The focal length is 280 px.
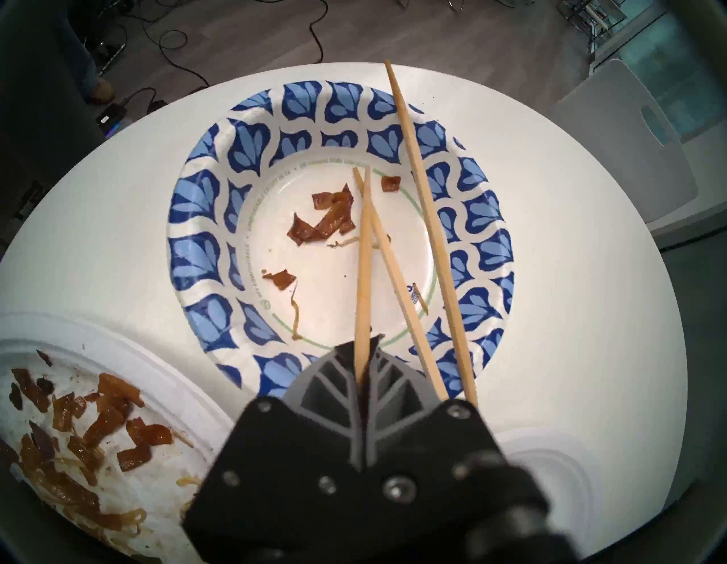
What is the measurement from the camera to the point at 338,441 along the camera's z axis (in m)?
0.07

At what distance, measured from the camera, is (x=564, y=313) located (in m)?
0.22

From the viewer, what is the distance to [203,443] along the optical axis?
0.352 feet

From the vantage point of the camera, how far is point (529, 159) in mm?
258

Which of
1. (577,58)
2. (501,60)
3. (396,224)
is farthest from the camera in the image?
(577,58)

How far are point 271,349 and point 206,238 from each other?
0.05m

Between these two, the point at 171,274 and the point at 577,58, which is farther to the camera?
the point at 577,58

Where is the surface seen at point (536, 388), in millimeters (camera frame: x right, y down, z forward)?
(136, 88, 196)

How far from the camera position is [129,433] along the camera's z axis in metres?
0.11

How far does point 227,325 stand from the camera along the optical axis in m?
0.10

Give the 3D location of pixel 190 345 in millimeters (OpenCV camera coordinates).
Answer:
(-87, 36, 134)

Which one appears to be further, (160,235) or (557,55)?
(557,55)

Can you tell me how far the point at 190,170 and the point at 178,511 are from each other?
0.17 m

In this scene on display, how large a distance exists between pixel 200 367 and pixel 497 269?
172mm

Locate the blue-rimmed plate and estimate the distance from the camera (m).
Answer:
(205, 220), 0.110 m

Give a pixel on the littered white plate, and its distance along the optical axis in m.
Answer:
(91, 352), 0.100 m

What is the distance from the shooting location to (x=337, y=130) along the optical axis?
0.16 meters

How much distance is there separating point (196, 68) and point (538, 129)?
4.339 ft

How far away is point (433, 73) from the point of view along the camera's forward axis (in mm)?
242
